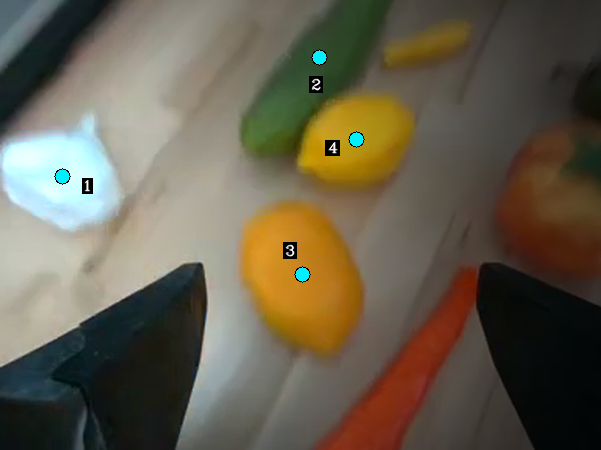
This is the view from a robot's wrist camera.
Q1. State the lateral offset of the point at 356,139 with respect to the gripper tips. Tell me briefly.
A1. Roughly 0.02 m to the right.

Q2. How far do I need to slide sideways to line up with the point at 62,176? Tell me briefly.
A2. 0.13 m to the left, roughly.

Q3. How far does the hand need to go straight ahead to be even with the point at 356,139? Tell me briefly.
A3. 0.17 m.

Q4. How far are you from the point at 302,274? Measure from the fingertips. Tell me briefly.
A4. 0.12 m away.

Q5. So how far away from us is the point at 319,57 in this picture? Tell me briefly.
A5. Approximately 0.29 m.

